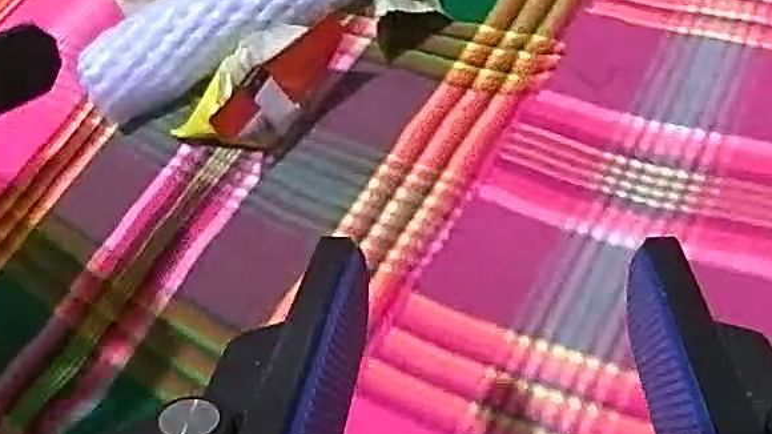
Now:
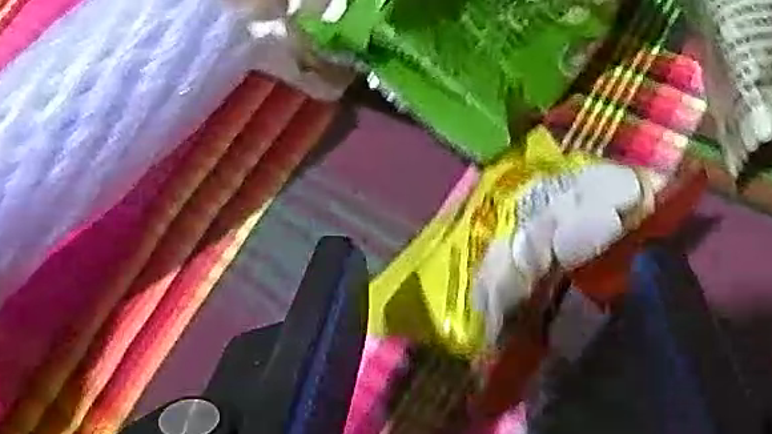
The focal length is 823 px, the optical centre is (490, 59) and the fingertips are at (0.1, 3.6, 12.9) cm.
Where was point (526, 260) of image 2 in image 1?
[246, 61]
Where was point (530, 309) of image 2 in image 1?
[245, 83]
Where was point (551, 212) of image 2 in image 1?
[261, 44]
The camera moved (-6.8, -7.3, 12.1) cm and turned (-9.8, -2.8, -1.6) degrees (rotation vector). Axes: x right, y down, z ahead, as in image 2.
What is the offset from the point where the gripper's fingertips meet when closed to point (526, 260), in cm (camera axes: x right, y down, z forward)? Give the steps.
In image 1: (246, 61)
Lens distortion: small
With the camera's turn undone = (246, 61) rotated by (9.8, 2.8, 1.6) degrees = (288, -87)
Disparity in y = -87 - 260 = -347 px
Pixels from centre = -87 - 59 = -146 px
Depth = (focal length * move down - pixels from centre * move ahead) / disparity = (823 * (-7.3) - (-146) * 12.1) / (-347) = (-6007.9 - (-1766.6)) / (-347) = -4241.3 / (-347) = 12.2 cm
Right of the camera = (x - centre x) * depth / focal length = (526 - 490) * 12.2 / 823 = 0.5 cm
Down from the camera = (y - centre y) * depth / focal length = (260 - 59) * 12.2 / 823 = 3.0 cm
From the fingertips = (right, down, depth) - fingertips = (0.5, 3.0, 12.2) - (0.1, 3.6, 12.9) = (0.4, -0.6, -0.7) cm
If I closed now, would that point be between the fingertips? yes
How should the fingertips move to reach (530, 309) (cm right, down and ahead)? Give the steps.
In image 1: (245, 83)
Lens distortion: small
With the camera's turn undone = (245, 83) rotated by (9.8, 2.8, 1.6) degrees = (287, -64)
Disparity in y = -64 - 309 = -373 px
Pixels from centre = -64 - 59 = -123 px
Depth = (focal length * move down - pixels from centre * move ahead) / disparity = (823 * (-7.3) - (-123) * 12.1) / (-373) = (-6007.9 - (-1488.3)) / (-373) = -4519.6 / (-373) = 12.1 cm
Right of the camera = (x - centre x) * depth / focal length = (530 - 490) * 12.1 / 823 = 0.6 cm
Down from the camera = (y - centre y) * depth / focal length = (309 - 59) * 12.1 / 823 = 3.7 cm
From the fingertips = (right, down, depth) - fingertips = (0.6, 3.7, 12.1) - (0.1, 3.6, 12.9) = (0.5, 0.1, -0.8) cm
If I closed now, would that point be between the fingertips? yes
